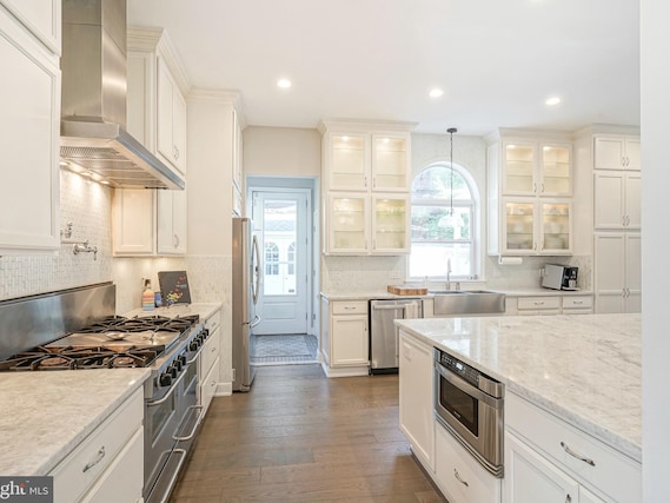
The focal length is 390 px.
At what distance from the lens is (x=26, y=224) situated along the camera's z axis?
4.12 ft

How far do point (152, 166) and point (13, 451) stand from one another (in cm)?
163

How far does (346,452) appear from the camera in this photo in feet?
8.61

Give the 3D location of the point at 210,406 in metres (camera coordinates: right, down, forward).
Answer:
(-1.09, 1.36, 3.45)

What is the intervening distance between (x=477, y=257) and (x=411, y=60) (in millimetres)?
2959

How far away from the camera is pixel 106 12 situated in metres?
1.98

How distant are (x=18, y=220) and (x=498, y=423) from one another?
1.80 m

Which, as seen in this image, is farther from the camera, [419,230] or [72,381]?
[419,230]

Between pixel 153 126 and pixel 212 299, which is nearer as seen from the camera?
pixel 153 126

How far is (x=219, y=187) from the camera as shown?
12.4 ft

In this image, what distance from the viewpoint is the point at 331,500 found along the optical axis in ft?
7.01

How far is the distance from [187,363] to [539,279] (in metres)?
4.69

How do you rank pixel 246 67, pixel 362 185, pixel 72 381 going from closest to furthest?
pixel 72 381 < pixel 246 67 < pixel 362 185

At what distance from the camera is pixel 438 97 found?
3.85 meters

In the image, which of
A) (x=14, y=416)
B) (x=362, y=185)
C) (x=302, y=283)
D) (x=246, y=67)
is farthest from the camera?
(x=302, y=283)

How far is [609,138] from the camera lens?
15.2 feet

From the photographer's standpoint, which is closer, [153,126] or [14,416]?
[14,416]

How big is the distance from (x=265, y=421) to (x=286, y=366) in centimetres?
155

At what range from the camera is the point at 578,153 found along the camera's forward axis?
191 inches

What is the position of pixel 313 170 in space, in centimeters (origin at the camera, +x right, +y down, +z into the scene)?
(-26, -102, 487)

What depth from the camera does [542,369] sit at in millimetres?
1503

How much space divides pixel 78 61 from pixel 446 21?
86.4 inches

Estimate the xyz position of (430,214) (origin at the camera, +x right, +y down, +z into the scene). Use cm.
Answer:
(131, -50, 526)
